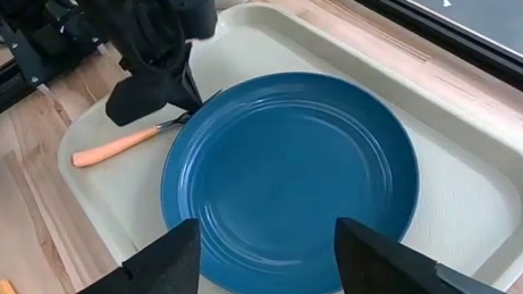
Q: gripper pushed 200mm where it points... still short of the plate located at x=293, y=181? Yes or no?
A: yes
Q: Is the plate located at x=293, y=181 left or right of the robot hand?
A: right
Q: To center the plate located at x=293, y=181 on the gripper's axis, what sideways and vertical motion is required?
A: right 47mm, down 87mm
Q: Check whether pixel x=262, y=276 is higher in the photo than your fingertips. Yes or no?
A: no
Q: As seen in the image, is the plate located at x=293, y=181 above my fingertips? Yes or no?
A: yes
